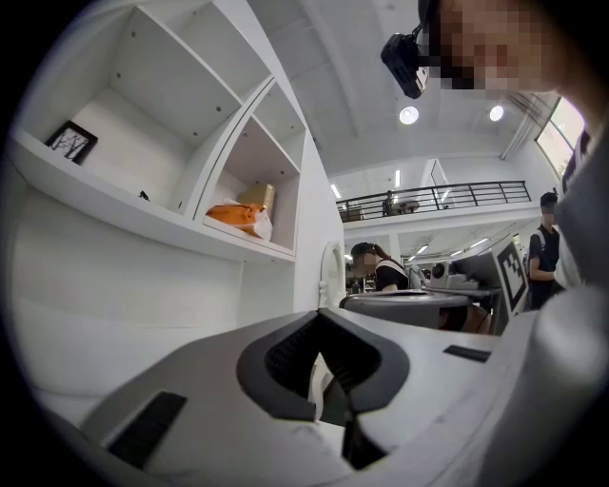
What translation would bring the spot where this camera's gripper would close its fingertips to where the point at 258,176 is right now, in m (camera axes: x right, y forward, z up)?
(-0.190, 0.376, 0.294)

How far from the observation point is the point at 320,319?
0.324 feet

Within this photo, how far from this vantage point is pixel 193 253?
1.197ft

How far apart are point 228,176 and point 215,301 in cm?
44.5

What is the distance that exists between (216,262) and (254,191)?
0.901 feet

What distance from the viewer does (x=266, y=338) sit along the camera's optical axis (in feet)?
0.225

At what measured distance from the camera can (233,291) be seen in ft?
1.577

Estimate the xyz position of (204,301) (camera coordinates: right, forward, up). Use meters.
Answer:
(-0.326, 0.374, -0.190)

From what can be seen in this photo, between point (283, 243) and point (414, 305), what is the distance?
1.257 ft

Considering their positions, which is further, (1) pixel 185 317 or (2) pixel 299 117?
(2) pixel 299 117

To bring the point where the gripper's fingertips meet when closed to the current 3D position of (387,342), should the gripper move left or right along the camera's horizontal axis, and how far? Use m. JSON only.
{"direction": "right", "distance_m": 0.031}

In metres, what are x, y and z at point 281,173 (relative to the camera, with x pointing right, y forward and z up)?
(-0.096, 0.481, 0.245)

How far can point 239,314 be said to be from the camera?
1.570 ft

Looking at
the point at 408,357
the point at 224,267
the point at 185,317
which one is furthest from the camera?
the point at 224,267

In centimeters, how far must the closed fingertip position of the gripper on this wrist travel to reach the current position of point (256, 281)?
43.0

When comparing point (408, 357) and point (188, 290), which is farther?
point (188, 290)

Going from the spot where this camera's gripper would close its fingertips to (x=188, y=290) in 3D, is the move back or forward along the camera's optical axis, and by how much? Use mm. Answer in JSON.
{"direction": "forward", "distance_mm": 228}

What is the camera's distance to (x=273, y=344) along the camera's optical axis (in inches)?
2.46

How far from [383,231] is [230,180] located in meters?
3.891

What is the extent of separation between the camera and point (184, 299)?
1.048 ft

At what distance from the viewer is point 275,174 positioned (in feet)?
1.581

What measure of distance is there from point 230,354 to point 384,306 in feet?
0.337

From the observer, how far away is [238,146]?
34.8cm

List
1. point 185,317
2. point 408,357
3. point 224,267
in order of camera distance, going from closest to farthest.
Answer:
point 408,357, point 185,317, point 224,267

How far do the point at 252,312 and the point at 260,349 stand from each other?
0.485 m

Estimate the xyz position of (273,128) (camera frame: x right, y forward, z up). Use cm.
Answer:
(-16.3, 56.7, 53.6)
